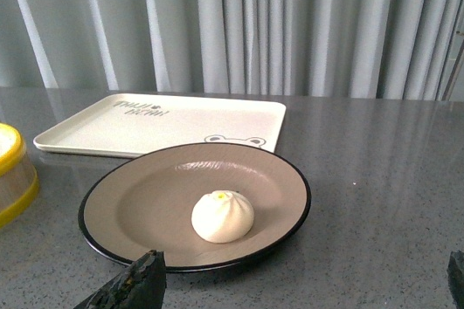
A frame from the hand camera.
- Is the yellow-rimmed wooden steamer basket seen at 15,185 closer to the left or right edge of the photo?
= left
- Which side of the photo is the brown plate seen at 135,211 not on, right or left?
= right
